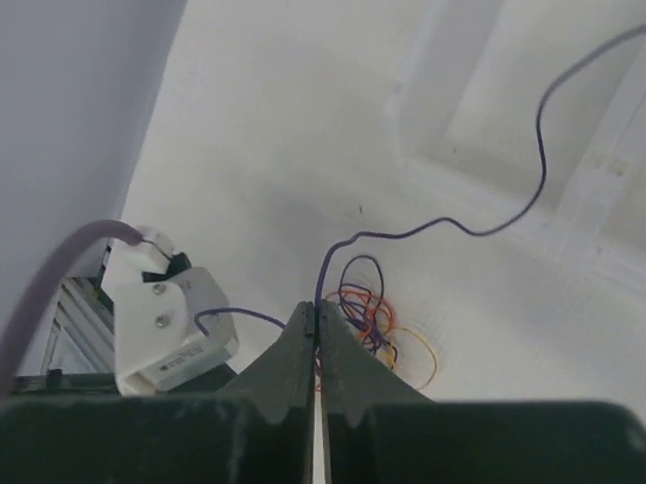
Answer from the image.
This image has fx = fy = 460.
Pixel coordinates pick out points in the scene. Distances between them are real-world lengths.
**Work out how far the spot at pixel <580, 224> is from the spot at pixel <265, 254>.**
Measured in 3D, the distance from the spot at pixel <580, 224> to the spot at pixel <265, 254> is 27.1 centimeters.

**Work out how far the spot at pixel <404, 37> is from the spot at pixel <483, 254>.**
Measured in 3D, the distance from the spot at pixel <404, 37> to the spot at pixel <483, 254> is 17.1 centimeters.

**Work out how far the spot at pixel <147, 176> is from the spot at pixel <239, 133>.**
Measured in 3D, the distance from the spot at pixel <147, 176> to the spot at pixel <239, 133> is 15.1 centimeters.

